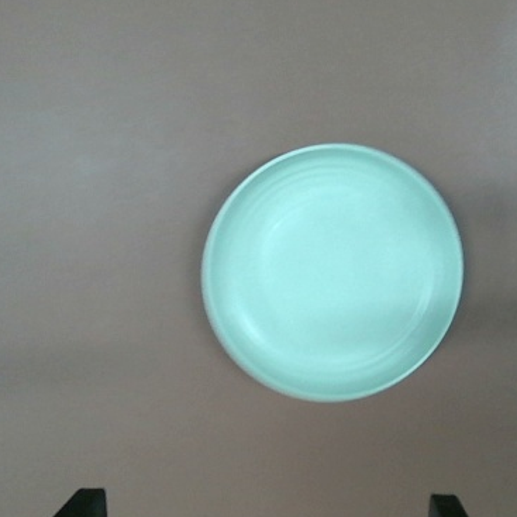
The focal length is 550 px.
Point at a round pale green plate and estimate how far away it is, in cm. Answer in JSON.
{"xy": [331, 265], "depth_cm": 44.3}
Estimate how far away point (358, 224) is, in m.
0.436
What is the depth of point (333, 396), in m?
0.445
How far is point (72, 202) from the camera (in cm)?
43.1
